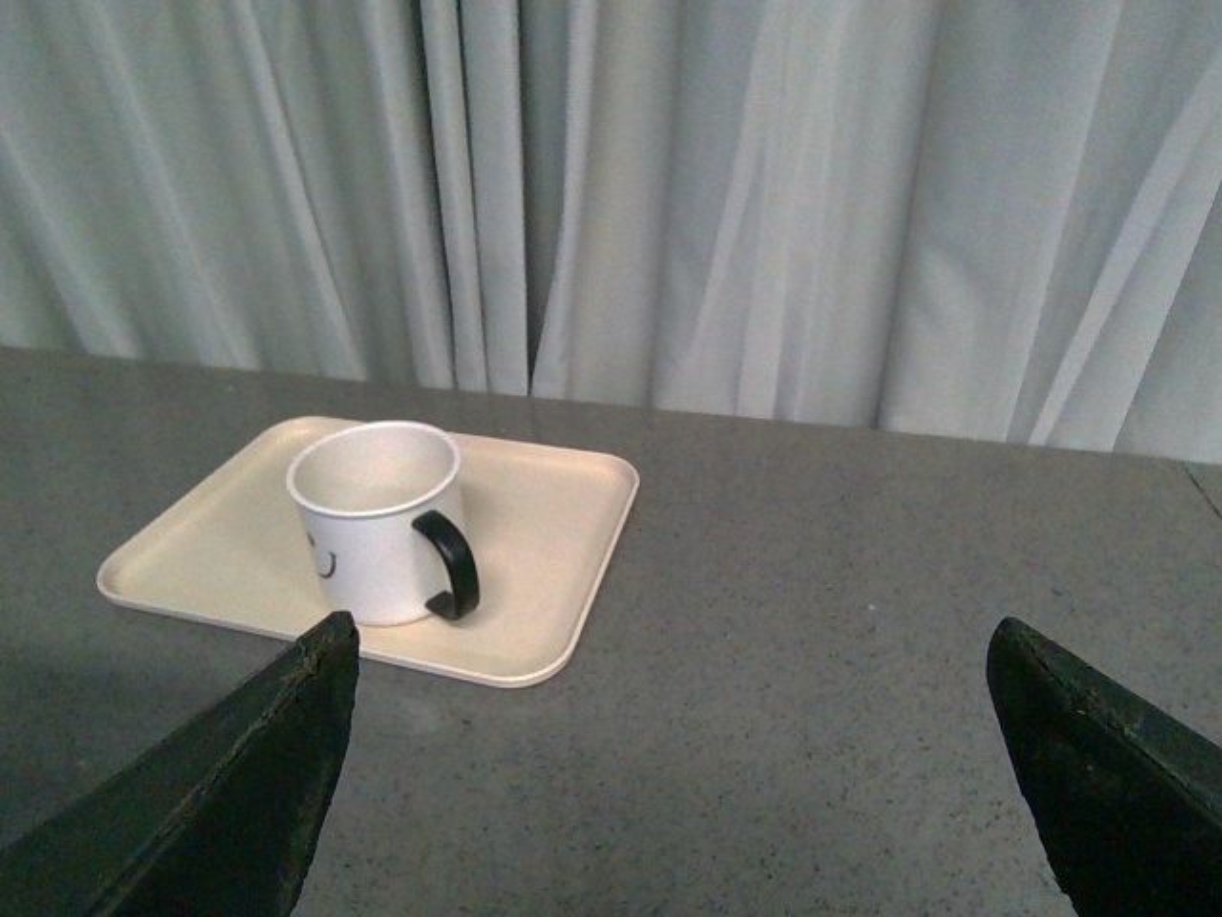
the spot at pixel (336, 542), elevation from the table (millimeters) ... 67
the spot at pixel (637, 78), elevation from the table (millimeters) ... 265
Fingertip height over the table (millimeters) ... 242
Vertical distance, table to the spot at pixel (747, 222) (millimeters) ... 174
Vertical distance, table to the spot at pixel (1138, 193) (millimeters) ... 208
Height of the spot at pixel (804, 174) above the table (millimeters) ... 208
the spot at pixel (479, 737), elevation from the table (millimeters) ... 0
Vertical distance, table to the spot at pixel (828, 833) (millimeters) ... 0
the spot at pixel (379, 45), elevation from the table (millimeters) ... 287
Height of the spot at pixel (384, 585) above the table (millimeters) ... 36
